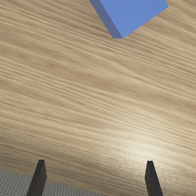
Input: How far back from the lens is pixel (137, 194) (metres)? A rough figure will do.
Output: ~0.36 metres.
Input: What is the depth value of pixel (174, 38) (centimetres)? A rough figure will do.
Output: ~29 centimetres.
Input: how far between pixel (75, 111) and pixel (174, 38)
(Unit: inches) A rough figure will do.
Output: ~7 inches.
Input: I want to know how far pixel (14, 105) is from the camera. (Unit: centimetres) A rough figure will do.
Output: ~30 centimetres.
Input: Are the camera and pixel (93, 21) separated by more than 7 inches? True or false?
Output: True.
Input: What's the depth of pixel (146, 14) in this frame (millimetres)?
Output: ~213 millimetres.
